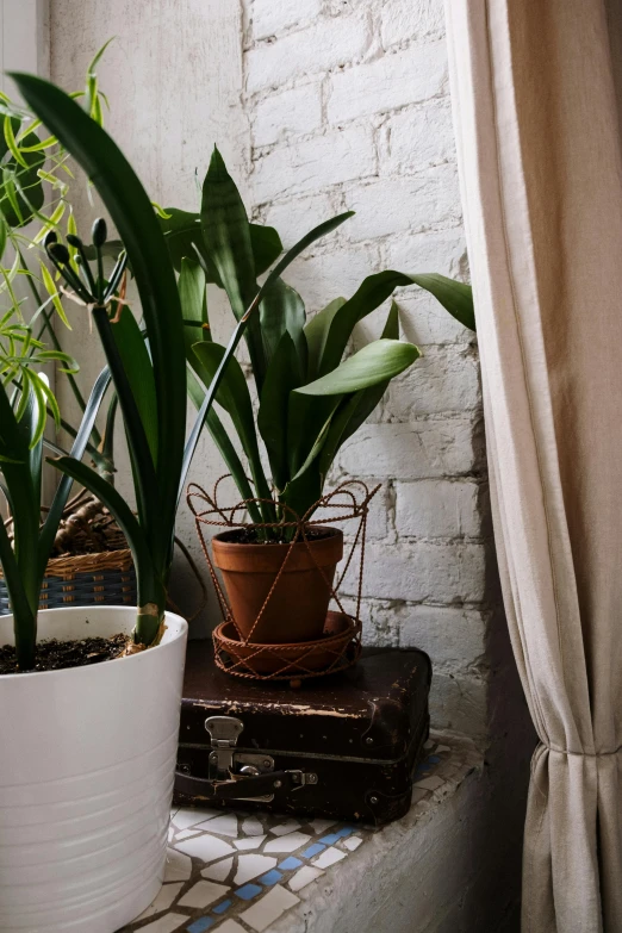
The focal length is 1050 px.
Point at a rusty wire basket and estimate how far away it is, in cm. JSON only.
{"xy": [297, 532], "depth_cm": 112.4}
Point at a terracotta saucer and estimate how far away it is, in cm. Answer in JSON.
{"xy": [287, 653], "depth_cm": 112.0}
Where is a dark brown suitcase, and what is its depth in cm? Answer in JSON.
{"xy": [306, 736], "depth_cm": 107.0}
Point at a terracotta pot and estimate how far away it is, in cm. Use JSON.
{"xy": [290, 589], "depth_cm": 111.4}
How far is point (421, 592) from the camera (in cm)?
128.1
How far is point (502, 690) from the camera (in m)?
1.276
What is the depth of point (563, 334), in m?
1.063
